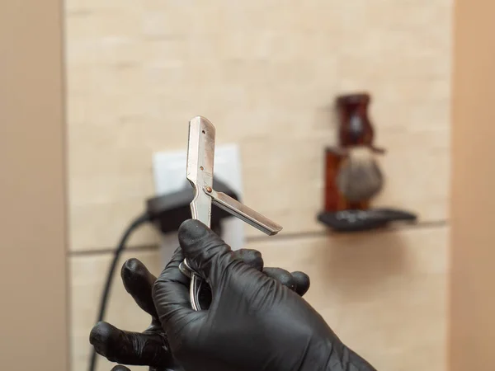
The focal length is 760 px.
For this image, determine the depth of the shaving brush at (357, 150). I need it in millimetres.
772 millimetres.
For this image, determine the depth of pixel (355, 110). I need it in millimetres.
764 millimetres.
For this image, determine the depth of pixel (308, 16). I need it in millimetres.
775 millimetres.
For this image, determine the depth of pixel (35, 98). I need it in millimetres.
708 millimetres.
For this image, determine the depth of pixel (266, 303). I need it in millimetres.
544 millimetres.
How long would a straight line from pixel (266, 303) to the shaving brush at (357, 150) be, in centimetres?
27.6 centimetres.
